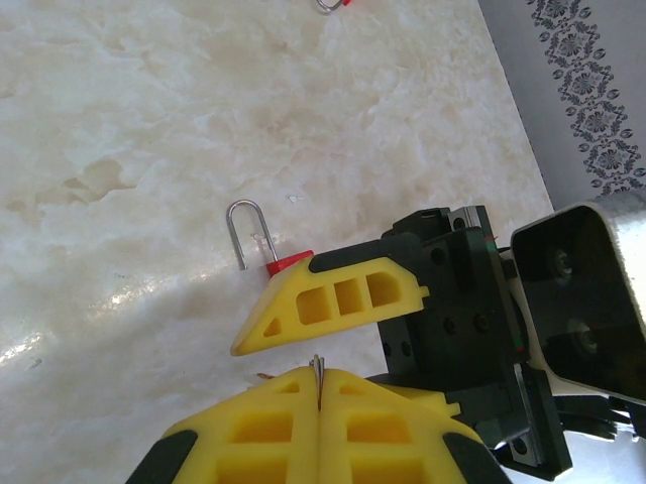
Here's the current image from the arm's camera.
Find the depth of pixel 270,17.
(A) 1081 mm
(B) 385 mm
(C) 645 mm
B
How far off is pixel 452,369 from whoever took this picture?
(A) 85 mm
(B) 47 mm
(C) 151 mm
C
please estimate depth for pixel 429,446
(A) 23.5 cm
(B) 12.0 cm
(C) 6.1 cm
C
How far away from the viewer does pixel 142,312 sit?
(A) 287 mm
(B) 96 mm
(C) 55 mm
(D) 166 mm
A
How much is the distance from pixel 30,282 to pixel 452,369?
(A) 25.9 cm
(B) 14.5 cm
A
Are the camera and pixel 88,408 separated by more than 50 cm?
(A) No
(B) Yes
A
